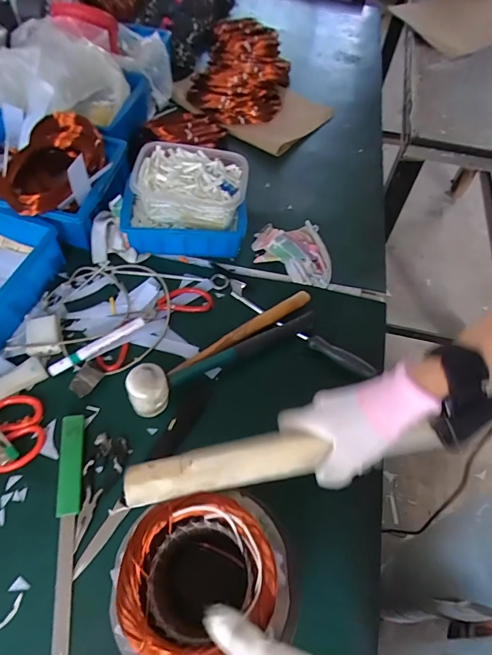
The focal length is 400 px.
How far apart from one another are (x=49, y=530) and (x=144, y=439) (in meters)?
0.142

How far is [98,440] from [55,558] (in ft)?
0.433

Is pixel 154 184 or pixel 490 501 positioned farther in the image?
pixel 154 184

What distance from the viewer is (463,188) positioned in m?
1.956

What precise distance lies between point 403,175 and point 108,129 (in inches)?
23.59

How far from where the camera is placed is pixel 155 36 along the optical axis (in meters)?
0.767

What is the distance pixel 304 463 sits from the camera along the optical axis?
0.365m

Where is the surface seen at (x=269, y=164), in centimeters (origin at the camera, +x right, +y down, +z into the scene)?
(4.7, -32.6, 79.4)

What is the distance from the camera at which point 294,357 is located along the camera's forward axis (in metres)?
0.599

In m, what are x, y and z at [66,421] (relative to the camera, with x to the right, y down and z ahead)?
(-0.227, 0.119, 0.503)

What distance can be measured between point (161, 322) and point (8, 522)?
1.018 feet

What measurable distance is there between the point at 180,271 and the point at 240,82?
46.8cm

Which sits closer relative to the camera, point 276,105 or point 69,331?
point 69,331

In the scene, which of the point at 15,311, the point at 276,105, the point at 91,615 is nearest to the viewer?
the point at 91,615

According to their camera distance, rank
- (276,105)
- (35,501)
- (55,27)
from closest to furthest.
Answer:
1. (35,501)
2. (55,27)
3. (276,105)

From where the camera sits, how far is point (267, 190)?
2.484ft

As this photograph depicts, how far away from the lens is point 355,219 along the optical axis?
72.7 centimetres

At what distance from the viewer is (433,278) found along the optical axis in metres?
1.622

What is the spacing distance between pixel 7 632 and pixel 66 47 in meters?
0.832

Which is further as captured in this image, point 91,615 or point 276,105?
point 276,105

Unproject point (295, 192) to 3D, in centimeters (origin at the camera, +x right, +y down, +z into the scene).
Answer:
(9.7, -26.6, 78.6)

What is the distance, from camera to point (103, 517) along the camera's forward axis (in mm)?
460

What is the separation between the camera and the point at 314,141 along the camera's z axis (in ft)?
2.781
